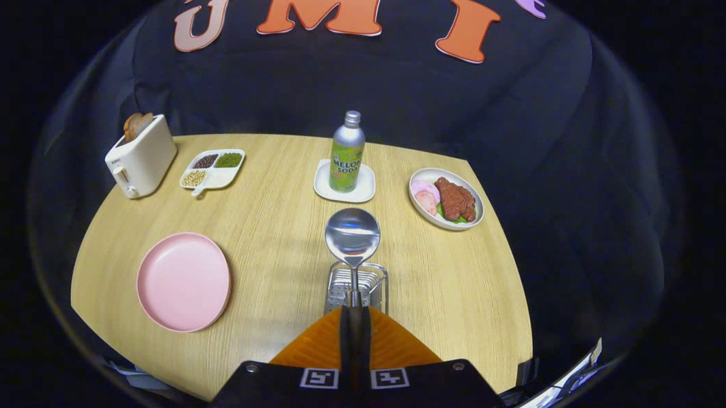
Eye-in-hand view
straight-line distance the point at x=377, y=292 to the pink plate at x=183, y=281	35 cm
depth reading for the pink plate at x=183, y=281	28 cm
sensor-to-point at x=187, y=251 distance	32 cm
